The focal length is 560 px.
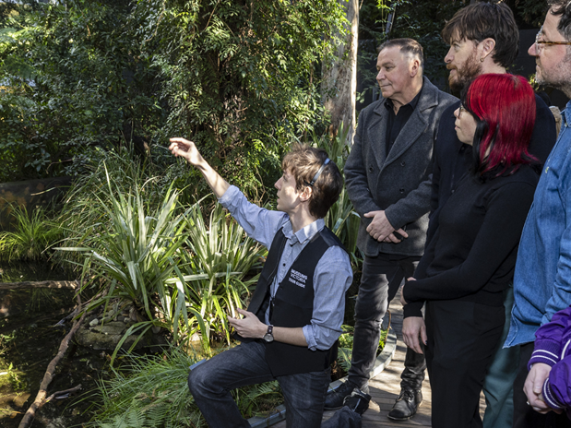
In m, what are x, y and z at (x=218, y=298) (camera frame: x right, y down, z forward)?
(-0.52, 0.65, 4.34)

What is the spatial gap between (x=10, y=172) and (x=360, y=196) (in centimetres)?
701

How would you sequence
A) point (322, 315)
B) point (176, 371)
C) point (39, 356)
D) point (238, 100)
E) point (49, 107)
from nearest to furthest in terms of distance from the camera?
point (322, 315), point (176, 371), point (39, 356), point (238, 100), point (49, 107)

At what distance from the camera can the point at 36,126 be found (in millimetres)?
8389

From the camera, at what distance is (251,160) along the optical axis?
212 inches

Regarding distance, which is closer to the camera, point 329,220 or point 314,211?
point 314,211

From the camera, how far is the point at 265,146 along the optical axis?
18.2 feet

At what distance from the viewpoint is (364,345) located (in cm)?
296

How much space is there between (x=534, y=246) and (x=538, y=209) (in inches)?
4.6

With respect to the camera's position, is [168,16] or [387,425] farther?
[168,16]

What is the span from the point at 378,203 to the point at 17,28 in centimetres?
1241

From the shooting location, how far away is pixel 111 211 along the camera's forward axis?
5.09 m

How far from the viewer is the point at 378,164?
3022 mm

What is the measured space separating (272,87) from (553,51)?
3.83m

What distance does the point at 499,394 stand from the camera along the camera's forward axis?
80.1 inches

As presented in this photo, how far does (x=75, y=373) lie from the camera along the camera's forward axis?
4045mm

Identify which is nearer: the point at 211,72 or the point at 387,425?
the point at 387,425

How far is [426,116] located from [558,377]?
6.20 feet

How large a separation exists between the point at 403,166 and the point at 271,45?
8.88ft

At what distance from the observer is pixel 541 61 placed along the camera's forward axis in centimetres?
179

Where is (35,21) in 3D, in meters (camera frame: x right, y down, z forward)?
(-3.88, -2.99, 8.67)

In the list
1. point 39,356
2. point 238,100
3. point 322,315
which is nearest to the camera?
point 322,315

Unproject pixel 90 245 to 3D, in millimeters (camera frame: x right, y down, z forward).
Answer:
(-1858, 304, 5334)
